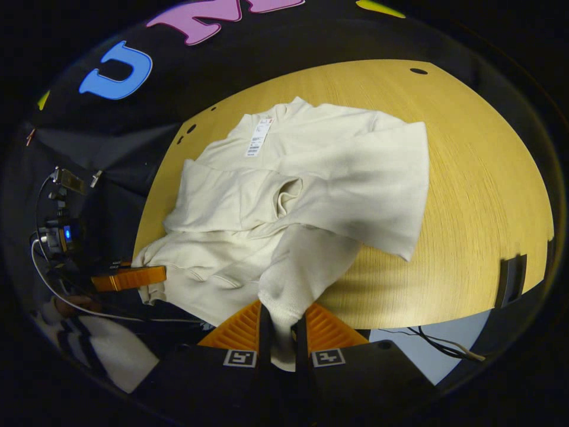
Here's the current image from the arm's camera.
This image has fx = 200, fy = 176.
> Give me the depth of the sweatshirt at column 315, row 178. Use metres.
0.270 metres
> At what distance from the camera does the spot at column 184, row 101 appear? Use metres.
0.564 metres
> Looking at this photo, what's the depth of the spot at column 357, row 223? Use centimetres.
20.7 centimetres
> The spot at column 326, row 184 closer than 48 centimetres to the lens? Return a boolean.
True
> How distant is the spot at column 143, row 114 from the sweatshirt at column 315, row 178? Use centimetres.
82.6 centimetres
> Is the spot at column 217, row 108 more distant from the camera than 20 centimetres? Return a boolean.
True
